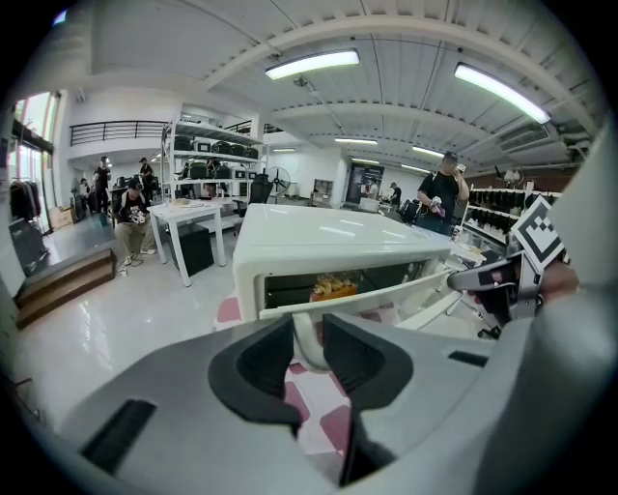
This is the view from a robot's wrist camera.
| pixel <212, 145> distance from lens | 183.4 cm |
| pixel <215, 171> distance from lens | 205.1 cm |
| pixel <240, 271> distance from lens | 12.1 cm |
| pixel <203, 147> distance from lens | 166.1 cm |
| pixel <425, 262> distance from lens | 24.8 cm |
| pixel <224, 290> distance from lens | 130.8 cm |
